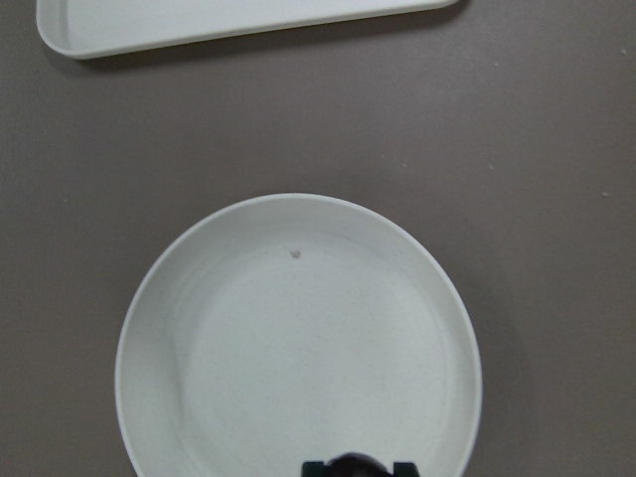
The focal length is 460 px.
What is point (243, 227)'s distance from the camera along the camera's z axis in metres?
0.276

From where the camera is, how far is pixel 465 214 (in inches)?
11.07

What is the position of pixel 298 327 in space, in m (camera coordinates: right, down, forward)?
(-0.012, 0.054, 0.276)

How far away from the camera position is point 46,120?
1.053ft

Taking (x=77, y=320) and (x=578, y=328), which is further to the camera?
(x=77, y=320)

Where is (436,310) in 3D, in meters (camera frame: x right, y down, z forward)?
(0.068, 0.042, 0.264)

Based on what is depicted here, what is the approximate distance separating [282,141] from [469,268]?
0.142m

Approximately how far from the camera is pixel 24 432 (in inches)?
11.21

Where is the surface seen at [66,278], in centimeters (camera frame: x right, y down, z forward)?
(-16.5, 2.7, 29.9)

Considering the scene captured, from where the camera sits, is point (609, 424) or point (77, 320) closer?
point (609, 424)

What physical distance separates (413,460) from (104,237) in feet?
0.770

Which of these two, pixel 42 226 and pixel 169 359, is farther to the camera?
pixel 42 226

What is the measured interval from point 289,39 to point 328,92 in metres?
0.048

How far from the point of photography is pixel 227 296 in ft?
0.929

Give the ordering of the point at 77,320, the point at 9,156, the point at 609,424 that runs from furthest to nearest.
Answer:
the point at 9,156 → the point at 77,320 → the point at 609,424

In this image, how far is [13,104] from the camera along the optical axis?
32.6cm

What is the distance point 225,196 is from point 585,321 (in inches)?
9.05

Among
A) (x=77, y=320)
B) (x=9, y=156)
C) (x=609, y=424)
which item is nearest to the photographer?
(x=609, y=424)

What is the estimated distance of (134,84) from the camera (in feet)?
1.045

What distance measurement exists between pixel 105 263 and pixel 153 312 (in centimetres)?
5.5

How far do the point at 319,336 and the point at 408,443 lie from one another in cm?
7.8

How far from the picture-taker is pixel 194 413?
0.898 feet

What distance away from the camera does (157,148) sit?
30.9 cm
